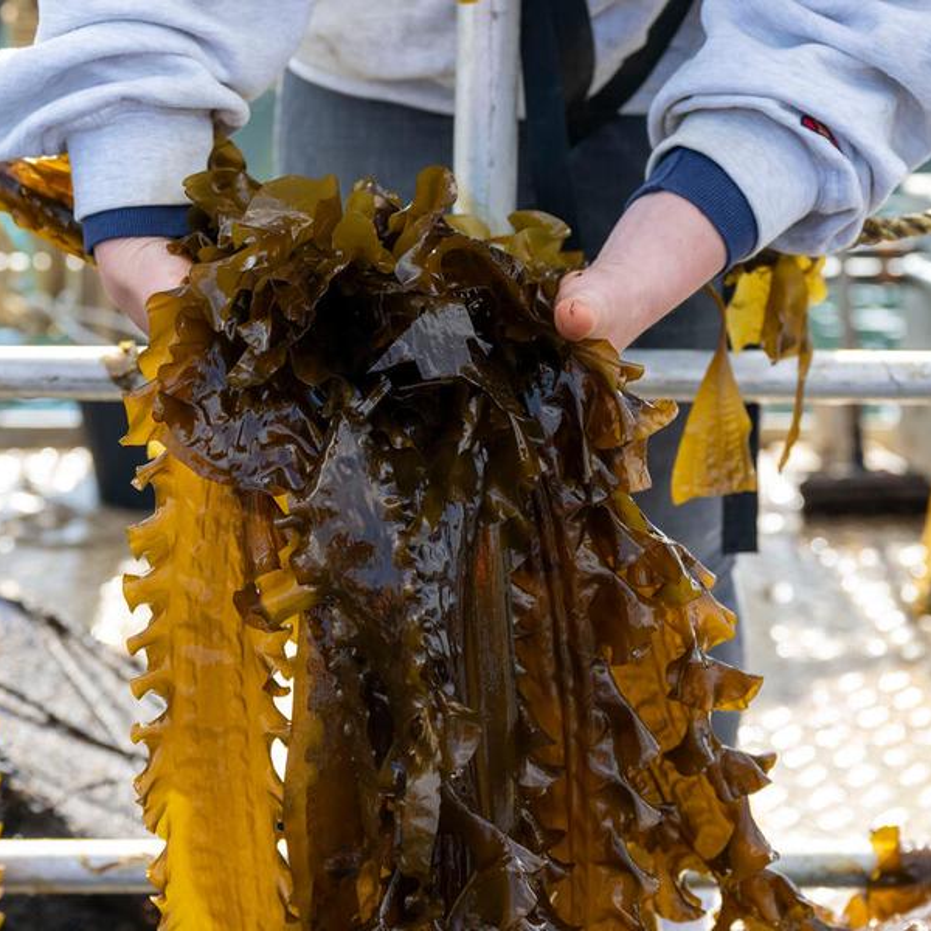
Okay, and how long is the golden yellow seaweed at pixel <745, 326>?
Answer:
0.20 m
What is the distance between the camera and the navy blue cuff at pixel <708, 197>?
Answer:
1.58 m
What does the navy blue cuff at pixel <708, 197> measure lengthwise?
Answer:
0.08 m
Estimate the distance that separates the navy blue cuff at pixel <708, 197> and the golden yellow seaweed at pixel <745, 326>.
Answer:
0.33 m
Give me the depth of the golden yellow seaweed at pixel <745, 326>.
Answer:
1.89 m
